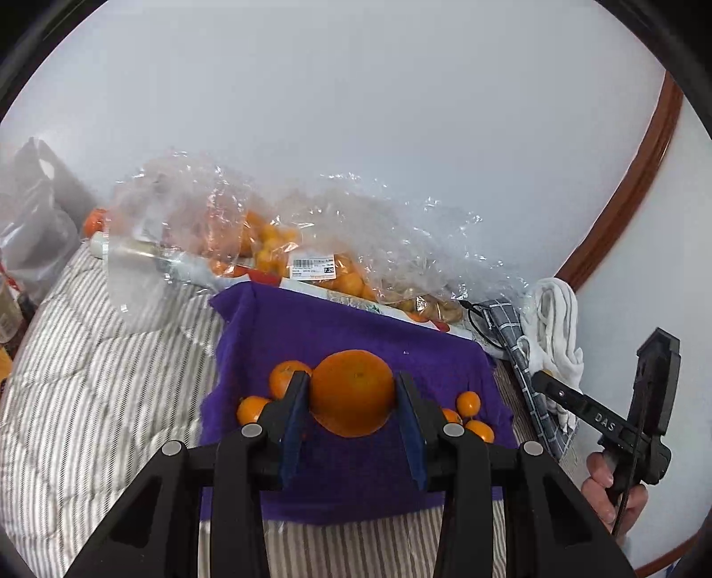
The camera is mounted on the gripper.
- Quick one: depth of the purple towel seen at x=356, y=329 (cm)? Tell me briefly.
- Roughly 31.0 centimeters from the viewpoint.
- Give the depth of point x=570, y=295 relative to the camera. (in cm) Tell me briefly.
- Roughly 37.9 centimeters from the viewpoint.
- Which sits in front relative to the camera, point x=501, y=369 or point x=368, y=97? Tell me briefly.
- Point x=368, y=97.
